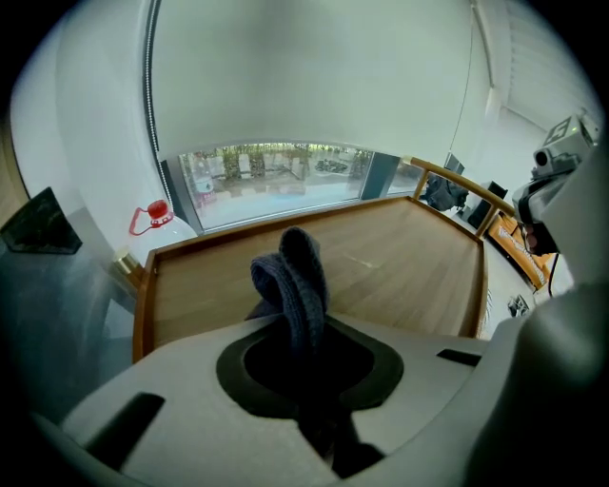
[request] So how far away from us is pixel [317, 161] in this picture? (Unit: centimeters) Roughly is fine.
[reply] 64 centimeters
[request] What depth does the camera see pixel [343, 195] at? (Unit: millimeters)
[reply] 844 millimeters
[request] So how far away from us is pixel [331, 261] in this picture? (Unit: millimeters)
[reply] 185 millimeters
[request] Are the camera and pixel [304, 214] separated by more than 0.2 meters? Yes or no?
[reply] yes
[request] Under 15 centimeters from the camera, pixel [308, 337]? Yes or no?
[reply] yes
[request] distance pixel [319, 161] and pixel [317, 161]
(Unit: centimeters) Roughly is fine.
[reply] 1 centimeter
